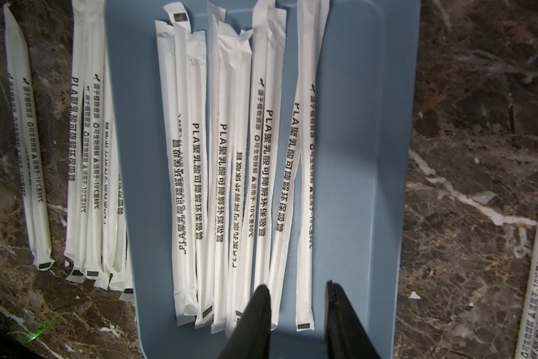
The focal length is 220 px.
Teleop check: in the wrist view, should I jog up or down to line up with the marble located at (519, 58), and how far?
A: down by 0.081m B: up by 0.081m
B: up by 0.081m
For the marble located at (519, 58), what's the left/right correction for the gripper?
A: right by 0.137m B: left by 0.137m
A: right by 0.137m
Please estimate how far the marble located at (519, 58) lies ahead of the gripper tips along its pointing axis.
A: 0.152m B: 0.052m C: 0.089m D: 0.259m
C: 0.089m
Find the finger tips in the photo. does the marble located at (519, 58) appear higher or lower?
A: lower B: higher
B: higher
